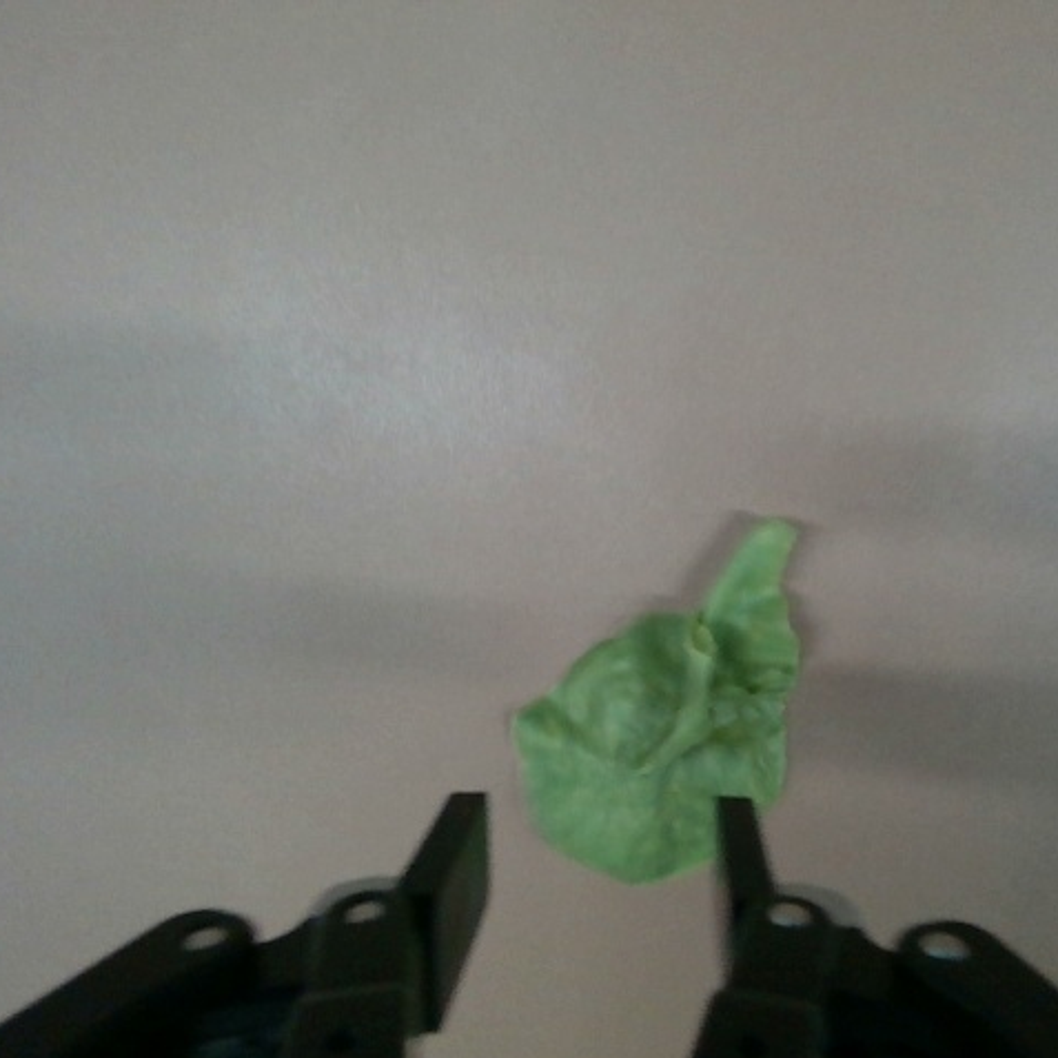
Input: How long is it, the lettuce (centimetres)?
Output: 11.9 centimeters or so.
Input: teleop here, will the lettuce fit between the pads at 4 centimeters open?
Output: no
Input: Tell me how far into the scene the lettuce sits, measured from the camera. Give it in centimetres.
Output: 30.5 centimeters.
